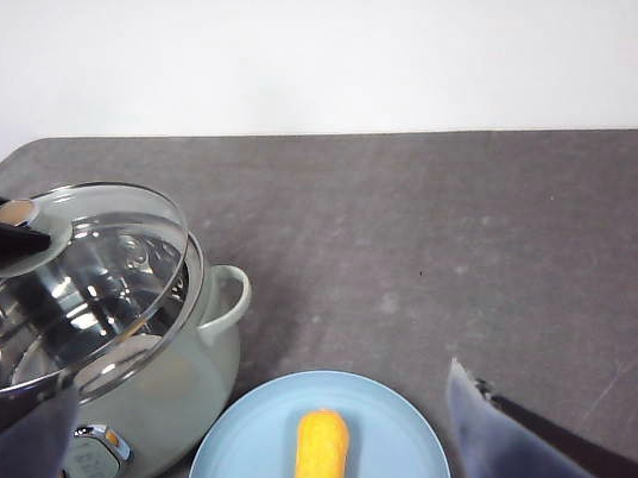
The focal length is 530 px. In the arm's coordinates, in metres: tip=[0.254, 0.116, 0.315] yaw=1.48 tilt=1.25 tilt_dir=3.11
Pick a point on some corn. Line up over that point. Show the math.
Corn: at (322, 431)
Spot straight below the gripper: below the picture
Error right in the picture: about 0.001 m
Error up in the picture: about 0.158 m
Picture right, in the arm's axes = (cos(yaw), sin(yaw)) = (cos(1.48), sin(1.48)) = (0.091, 0.996)
Picture up, in the arm's axes = (-sin(yaw), cos(yaw)) = (-0.996, 0.091)
Move = error right * picture right + error up * picture up = 0.001 * (0.091, 0.996) + 0.158 * (-0.996, 0.091) = (-0.157, 0.015) m
Goal = tip + move = (0.254, 0.116) + (-0.157, 0.015) = (0.097, 0.131) m
Distance to move = sqrt((-0.157)^2 + 0.015^2) = 0.158 m
Lined up before moving (within 0.02 m)? 0.158 >= 0.02, so no
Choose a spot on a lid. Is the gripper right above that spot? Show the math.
Lid: at (13, 327)
Spot straight below the gripper: below the picture
Error right in the picture: about -0.261 m
Error up in the picture: about 0.257 m
Picture right, in the arm's axes = (cos(yaw), sin(yaw)) = (cos(1.48), sin(1.48)) = (0.091, 0.996)
Picture up, in the arm's axes = (-sin(yaw), cos(yaw)) = (-0.996, 0.091)
Move = error right * picture right + error up * picture up = -0.261 * (0.091, 0.996) + 0.257 * (-0.996, 0.091) = (-0.280, -0.237) m
Goal = tip + move = (0.254, 0.116) + (-0.280, -0.237) = (-0.026, -0.121) m
Distance to move = sqrt((-0.280)^2 + (-0.237)^2) = 0.367 m
Lined up (within 0.02 m)? 0.367 >= 0.02, so no
